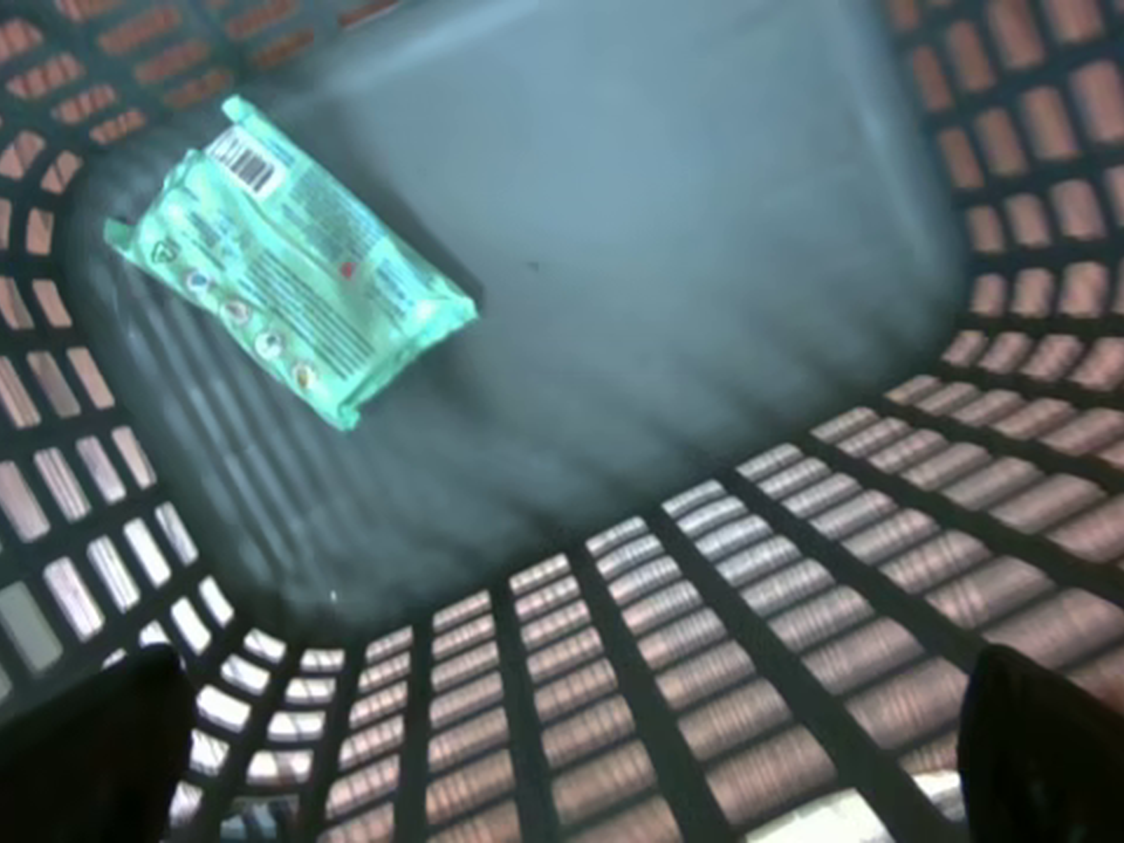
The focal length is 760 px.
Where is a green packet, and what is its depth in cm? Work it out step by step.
Pixel: (254, 235)
Opposite edges: (174, 168), (400, 369)
Span in the image = sqrt((400 - 174)^2 + (369 - 168)^2) = 302 px
True span: about 12.1 cm
Depth = focal length * true span / span in the image = 760 * 12.1 / 302 = 30.5 cm
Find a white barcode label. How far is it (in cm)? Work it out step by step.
Pixel: (249, 162)
Opposite edges: (220, 137), (276, 187)
Span in the image = sqrt((276 - 220)^2 + (187 - 137)^2) = 75 px
True span: about 2.9 cm
Depth = focal length * true span / span in the image = 760 * 2.9 / 75 = 29.4 cm
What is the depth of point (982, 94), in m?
0.290
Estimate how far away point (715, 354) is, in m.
0.341
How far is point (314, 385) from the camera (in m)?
0.302
